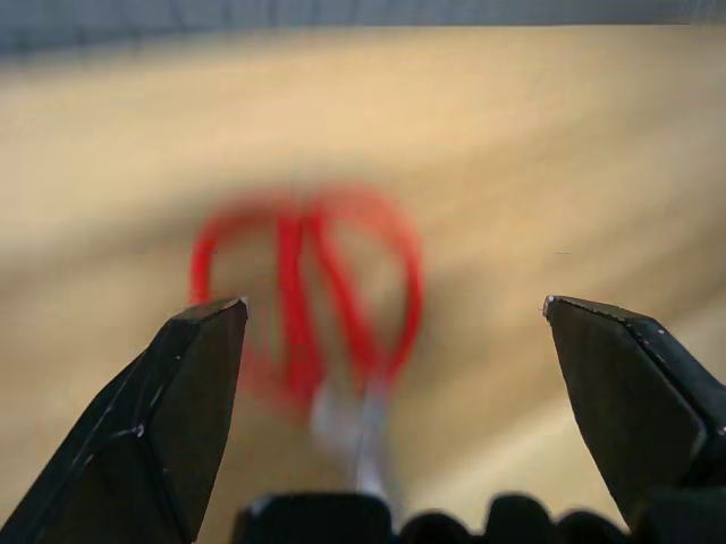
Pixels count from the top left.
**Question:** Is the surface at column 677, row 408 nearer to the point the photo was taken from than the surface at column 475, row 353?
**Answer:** Yep

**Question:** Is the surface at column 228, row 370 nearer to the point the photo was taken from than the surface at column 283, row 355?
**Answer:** Yep

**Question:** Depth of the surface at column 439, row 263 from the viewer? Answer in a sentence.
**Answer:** Along the camera's viewing axis, the surface at column 439, row 263 is 20 centimetres out.

